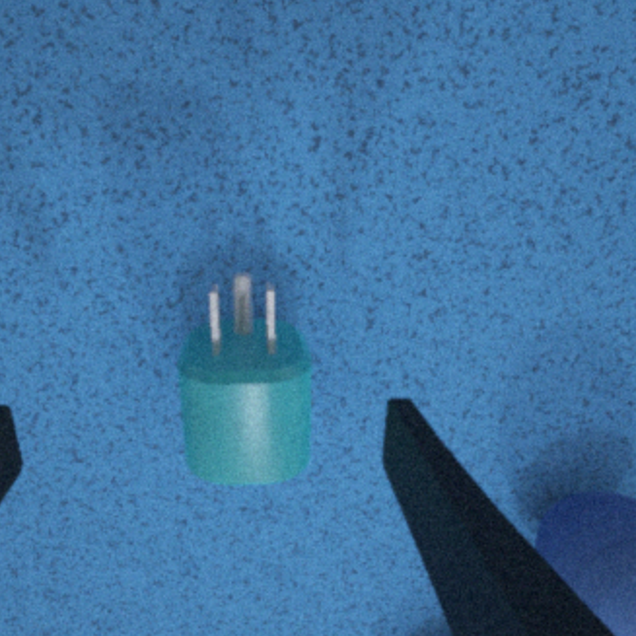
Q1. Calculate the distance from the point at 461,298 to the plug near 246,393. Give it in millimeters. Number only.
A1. 71

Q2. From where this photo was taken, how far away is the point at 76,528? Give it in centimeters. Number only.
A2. 14.5

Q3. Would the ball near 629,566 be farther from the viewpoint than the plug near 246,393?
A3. yep

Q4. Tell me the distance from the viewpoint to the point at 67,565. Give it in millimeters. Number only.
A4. 150

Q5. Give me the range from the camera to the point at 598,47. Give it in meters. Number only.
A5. 0.120

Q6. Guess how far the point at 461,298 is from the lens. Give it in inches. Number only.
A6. 5.4

